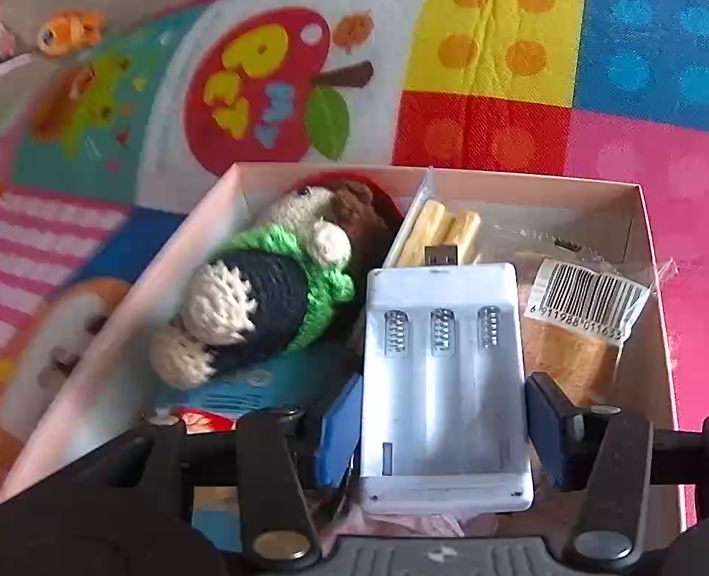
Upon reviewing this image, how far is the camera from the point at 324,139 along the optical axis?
329 millimetres

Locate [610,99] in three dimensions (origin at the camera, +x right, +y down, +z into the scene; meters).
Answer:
(0.137, -0.103, 0.260)

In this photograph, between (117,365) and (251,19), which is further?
(251,19)

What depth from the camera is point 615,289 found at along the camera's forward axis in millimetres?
153

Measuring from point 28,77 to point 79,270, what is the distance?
3.733ft

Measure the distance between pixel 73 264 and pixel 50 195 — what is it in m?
0.121

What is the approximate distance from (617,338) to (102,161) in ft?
1.315

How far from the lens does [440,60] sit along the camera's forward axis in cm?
29.8

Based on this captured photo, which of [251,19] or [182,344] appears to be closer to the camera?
[182,344]

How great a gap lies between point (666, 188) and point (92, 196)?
16.25 inches

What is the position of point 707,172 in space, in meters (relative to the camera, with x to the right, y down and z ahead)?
(0.188, -0.061, 0.244)

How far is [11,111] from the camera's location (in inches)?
19.45

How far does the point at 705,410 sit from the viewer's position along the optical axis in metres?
0.193

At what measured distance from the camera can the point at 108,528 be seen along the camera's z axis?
0.060m

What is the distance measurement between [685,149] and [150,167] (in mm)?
359

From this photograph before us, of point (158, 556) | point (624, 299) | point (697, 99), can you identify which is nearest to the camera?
point (158, 556)

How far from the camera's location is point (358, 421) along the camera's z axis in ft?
0.399

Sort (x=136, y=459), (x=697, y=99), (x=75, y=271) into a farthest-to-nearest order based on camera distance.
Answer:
(x=75, y=271) > (x=697, y=99) > (x=136, y=459)

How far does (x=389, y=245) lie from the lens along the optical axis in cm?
21.0

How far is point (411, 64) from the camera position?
305 mm

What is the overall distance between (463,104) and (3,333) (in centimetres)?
33.0

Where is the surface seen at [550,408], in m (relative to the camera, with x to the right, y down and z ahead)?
(0.039, 0.025, 0.104)

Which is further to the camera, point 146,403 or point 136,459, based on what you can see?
point 146,403
